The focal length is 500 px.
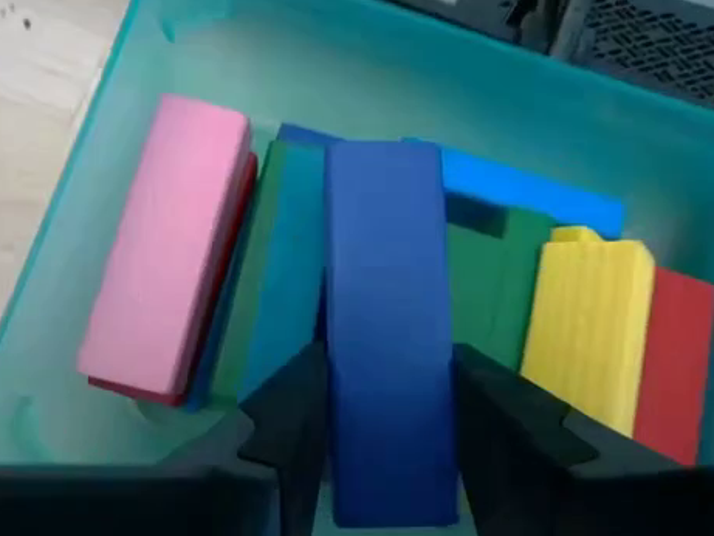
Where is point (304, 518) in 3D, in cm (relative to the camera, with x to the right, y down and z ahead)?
(-0.8, 3.8, 7.6)

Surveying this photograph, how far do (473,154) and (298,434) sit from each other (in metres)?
0.119

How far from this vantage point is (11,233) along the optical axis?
0.525 ft

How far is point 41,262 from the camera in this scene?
9.9 cm

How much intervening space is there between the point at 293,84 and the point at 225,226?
5.1 centimetres

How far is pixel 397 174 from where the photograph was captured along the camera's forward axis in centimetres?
10.1

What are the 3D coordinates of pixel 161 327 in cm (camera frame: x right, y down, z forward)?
(-4.6, 1.4, 11.6)

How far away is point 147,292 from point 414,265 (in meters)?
0.064

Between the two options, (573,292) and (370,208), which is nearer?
(370,208)

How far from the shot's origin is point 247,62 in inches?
5.65

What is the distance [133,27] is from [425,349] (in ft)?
0.312

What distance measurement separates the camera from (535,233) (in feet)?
0.456

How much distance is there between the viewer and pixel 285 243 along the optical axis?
0.135 m

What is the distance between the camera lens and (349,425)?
0.091 m

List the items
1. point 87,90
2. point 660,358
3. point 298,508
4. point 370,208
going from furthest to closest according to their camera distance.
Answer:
point 87,90
point 660,358
point 370,208
point 298,508

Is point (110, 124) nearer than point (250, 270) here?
Yes

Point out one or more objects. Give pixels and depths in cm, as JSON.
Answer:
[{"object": "teal tray", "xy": [73, 195], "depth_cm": 10.4}, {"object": "long blue bar", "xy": [381, 288], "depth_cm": 9.6}]

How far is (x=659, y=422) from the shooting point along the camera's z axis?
0.469 feet
